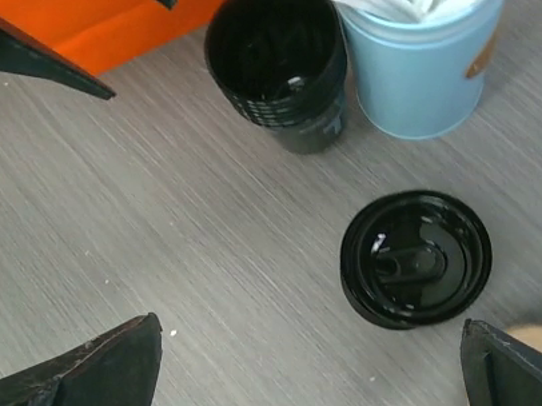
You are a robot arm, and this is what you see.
Between the lids at 415,258 and the blue holder at 423,70, the one farther from the gripper's fingertips is the blue holder.
Along the image's vertical axis, the lids at 415,258 is displaced from the cup at 278,63 in this direction: down.
The lids at 415,258, compared to the cup at 278,63, appears on the right side in the image.
